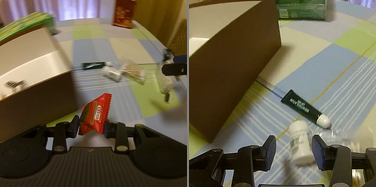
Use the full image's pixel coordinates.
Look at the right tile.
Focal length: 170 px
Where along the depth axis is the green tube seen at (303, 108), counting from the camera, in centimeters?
23.0 cm
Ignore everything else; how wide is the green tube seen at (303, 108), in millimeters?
19 mm
